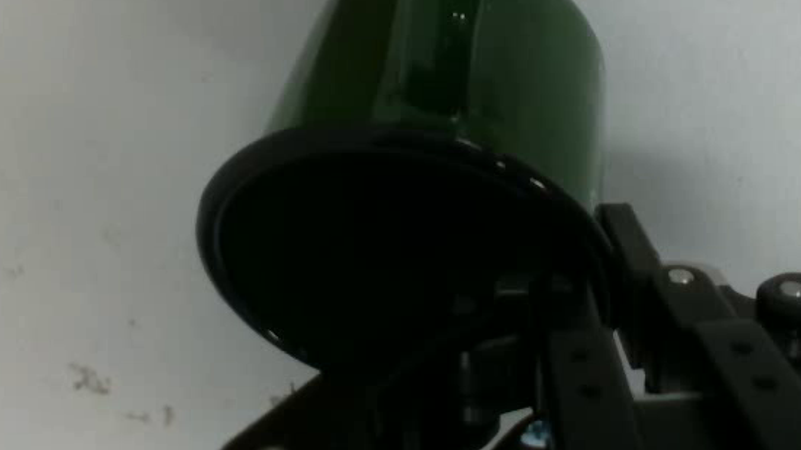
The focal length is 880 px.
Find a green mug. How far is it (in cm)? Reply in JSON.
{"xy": [404, 101], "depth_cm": 15.3}
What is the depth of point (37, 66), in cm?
29.3
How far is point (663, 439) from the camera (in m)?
0.11
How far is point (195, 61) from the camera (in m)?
0.28
